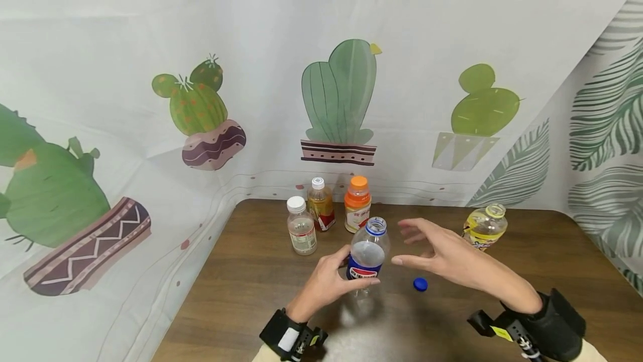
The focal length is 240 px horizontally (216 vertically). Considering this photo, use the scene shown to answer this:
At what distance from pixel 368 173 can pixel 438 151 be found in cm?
18.2

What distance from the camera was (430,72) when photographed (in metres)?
0.444

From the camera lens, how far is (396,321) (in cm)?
49.4

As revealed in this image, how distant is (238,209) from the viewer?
0.765 metres

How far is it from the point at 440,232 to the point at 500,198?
1.525ft

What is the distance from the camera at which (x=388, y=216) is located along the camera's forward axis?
81.7cm

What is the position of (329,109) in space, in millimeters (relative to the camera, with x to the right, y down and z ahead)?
(7, -174, 525)

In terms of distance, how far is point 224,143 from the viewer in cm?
59.2

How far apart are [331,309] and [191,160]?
484 mm

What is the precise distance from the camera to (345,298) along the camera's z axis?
1.792ft

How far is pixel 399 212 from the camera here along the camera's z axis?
79.7 centimetres

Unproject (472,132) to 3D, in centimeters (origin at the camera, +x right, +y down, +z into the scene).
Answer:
(32.0, -11.8, 52.6)

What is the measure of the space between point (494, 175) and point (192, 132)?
73.5cm

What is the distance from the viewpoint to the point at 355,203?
592mm

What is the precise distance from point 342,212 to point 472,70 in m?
0.490

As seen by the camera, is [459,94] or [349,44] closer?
[349,44]

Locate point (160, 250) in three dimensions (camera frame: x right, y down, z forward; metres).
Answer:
(-0.341, 0.156, 0.494)

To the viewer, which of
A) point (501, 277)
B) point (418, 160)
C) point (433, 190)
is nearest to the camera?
point (501, 277)

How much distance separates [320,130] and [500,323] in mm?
483

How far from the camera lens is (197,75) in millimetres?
444

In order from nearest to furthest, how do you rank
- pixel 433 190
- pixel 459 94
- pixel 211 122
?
pixel 459 94
pixel 211 122
pixel 433 190

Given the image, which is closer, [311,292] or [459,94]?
[311,292]

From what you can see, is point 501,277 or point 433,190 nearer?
point 501,277
